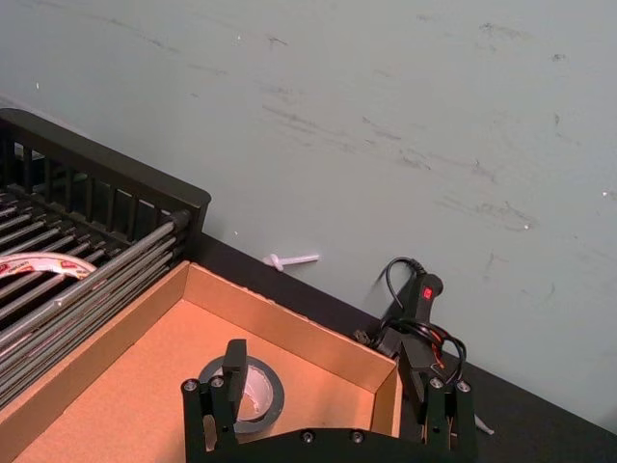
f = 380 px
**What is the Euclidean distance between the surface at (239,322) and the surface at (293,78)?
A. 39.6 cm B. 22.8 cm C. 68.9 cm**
B.

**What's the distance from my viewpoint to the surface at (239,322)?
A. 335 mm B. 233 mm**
A.

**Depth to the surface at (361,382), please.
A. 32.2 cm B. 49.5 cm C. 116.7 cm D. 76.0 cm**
A.

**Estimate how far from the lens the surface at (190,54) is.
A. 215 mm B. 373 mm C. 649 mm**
B.

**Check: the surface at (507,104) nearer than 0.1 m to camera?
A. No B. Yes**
A.

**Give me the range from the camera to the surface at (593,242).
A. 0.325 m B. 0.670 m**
A.

